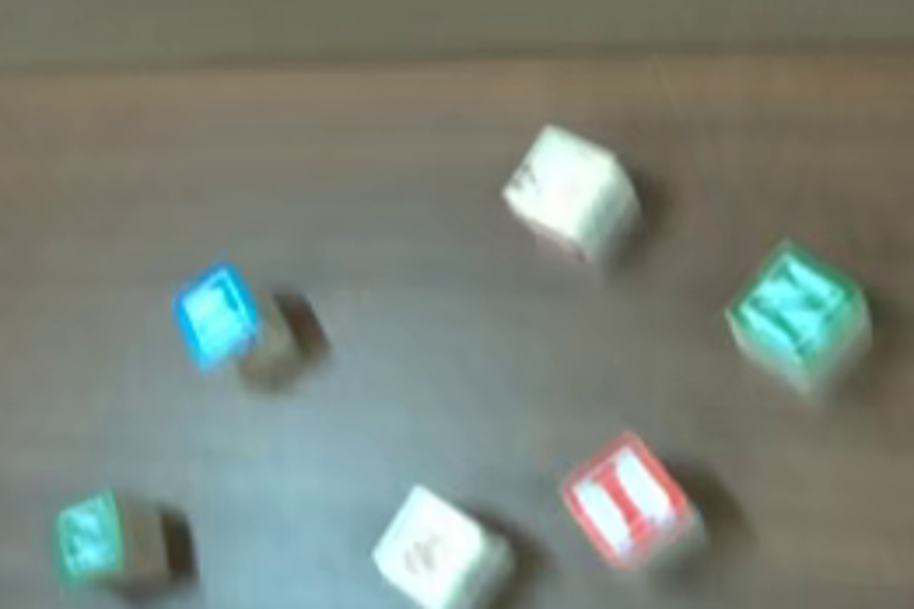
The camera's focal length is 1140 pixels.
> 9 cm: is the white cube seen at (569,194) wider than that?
no
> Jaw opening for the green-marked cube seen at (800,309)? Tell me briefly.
Roughly 4.0 cm.
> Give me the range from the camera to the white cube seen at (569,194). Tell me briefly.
Close to 39.3 cm.
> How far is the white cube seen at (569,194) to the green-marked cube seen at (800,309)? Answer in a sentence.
My estimate is 9.0 cm.
